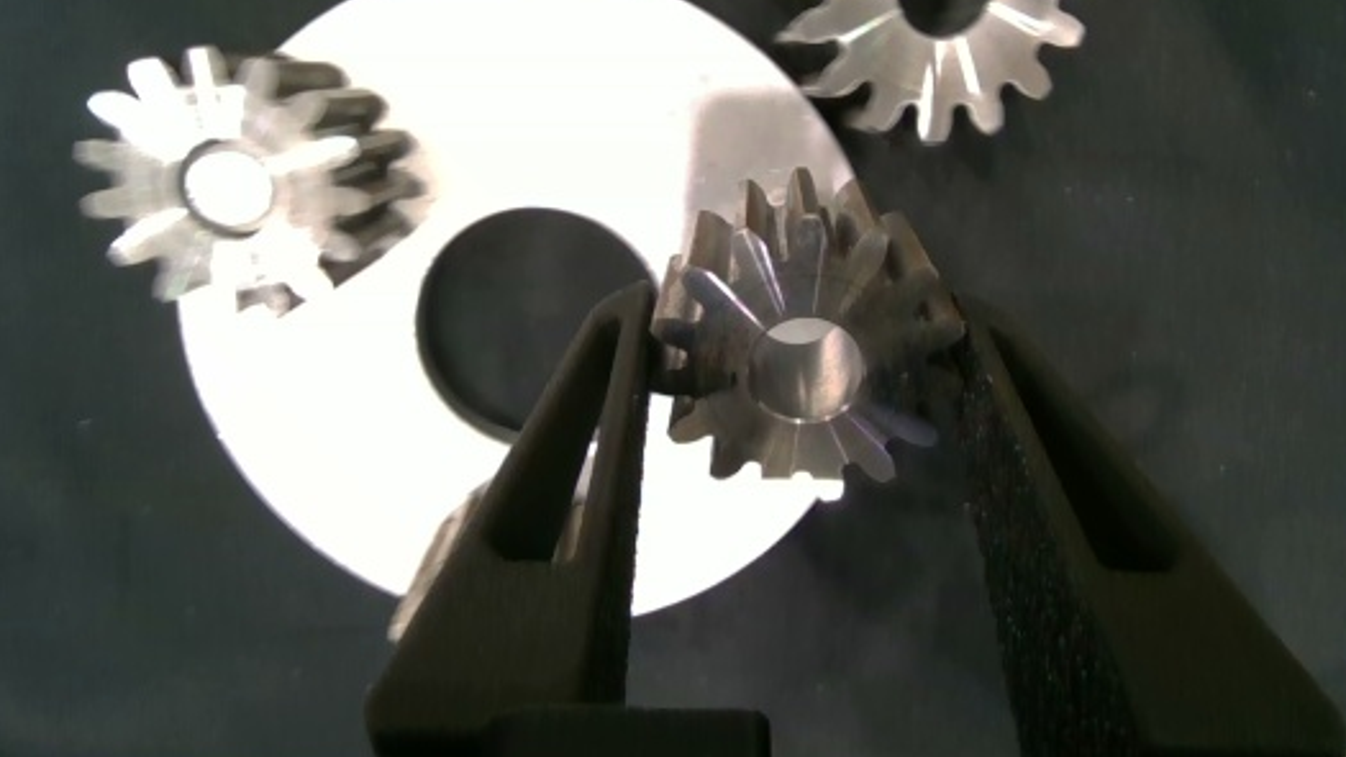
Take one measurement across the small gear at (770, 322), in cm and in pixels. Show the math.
True size ≈ 3.9 cm
Endpoints: (654, 321), (962, 326)
Size in pixels = √((962 − 654)² + (326 − 321)²) = 308 px
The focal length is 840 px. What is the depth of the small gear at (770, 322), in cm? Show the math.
Distance from the camera = focal length × true size ÷ size in pixels = 840 × 3.9 ÷ 308 = 10.6 cm
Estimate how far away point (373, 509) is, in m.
0.17
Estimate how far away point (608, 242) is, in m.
0.17
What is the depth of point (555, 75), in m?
0.14
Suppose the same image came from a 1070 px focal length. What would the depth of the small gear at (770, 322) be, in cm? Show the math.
Distance from the camera = focal length × true size ÷ size in pixels = 1070 × 3.9 ÷ 308 = 13.5 cm
